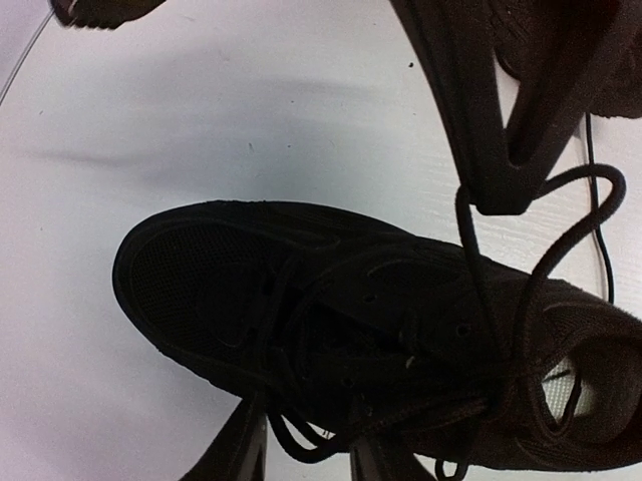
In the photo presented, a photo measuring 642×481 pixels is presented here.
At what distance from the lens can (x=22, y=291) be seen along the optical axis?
20.3 centimetres

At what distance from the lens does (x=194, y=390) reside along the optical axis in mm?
178

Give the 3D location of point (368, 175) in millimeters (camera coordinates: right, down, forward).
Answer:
(33, -34, 197)

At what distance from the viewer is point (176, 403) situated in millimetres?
177

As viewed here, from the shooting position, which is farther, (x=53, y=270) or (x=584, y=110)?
(x=53, y=270)

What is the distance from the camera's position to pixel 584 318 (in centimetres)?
7.4

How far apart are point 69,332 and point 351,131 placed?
0.775ft

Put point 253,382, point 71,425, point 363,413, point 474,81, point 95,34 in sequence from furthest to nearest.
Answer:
1. point 95,34
2. point 71,425
3. point 253,382
4. point 363,413
5. point 474,81

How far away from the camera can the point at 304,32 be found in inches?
8.84

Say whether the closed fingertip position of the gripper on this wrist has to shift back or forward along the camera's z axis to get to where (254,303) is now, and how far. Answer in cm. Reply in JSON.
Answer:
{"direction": "forward", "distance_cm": 2.1}

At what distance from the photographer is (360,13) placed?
0.739 feet

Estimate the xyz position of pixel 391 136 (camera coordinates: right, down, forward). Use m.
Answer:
(0.049, -0.060, 0.201)

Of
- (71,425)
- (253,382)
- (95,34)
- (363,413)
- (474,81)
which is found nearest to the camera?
(474,81)

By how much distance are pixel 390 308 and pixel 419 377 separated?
0.072 ft

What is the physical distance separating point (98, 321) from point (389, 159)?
215mm

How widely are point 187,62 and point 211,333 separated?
0.211 m

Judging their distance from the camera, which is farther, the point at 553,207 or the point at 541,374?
the point at 553,207

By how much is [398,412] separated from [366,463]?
0.016 metres

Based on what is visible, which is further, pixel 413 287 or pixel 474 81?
pixel 413 287

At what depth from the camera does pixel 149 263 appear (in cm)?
12.8

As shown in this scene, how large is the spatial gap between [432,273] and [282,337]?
0.172 ft

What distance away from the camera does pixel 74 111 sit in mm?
233

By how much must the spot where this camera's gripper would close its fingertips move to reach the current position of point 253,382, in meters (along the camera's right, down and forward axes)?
(-0.021, 0.000, 0.018)

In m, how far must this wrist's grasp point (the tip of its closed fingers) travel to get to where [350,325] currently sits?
0.028

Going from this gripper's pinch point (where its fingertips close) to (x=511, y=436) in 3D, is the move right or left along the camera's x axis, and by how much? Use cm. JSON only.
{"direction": "right", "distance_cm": 5.6}

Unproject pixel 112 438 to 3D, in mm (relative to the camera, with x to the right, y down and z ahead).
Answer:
(-134, 137, 174)

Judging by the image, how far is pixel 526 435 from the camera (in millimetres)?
72
